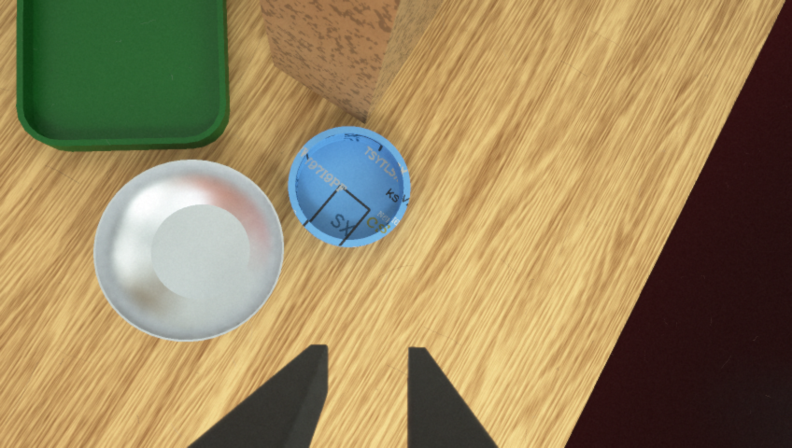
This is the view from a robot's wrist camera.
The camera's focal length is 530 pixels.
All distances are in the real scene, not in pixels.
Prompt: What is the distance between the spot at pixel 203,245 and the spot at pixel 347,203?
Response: approx. 0.094 m

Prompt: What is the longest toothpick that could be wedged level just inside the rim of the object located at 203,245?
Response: approx. 0.103 m

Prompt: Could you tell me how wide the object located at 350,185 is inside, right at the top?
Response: approx. 0.067 m

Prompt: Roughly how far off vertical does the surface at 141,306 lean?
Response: approx. 43 deg

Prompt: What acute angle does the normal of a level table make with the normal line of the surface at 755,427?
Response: approx. 90 deg

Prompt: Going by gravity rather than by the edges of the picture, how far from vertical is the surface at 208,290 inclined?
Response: approx. 90 deg

